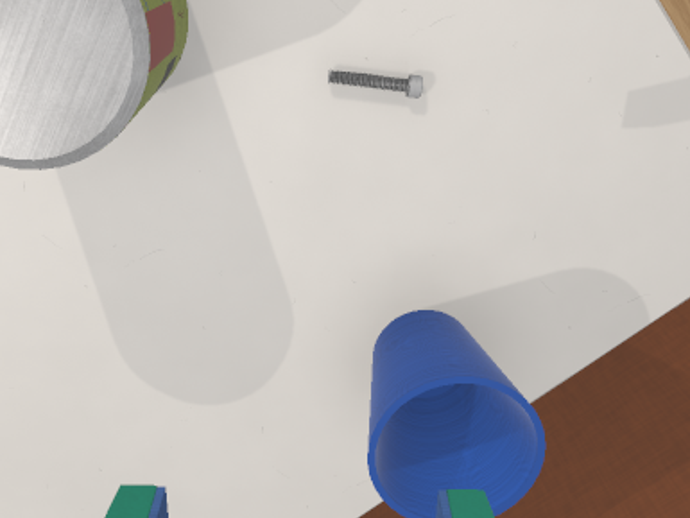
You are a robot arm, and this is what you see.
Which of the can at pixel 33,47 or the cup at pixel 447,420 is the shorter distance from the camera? The can
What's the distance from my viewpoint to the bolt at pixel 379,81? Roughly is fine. ~13 inches
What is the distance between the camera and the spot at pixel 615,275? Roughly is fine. ~15 inches
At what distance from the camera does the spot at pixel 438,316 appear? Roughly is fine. ~15 inches
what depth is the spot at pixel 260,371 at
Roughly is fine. ~15 inches
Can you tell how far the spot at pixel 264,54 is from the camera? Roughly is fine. ~13 inches
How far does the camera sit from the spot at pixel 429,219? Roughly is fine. ~15 inches
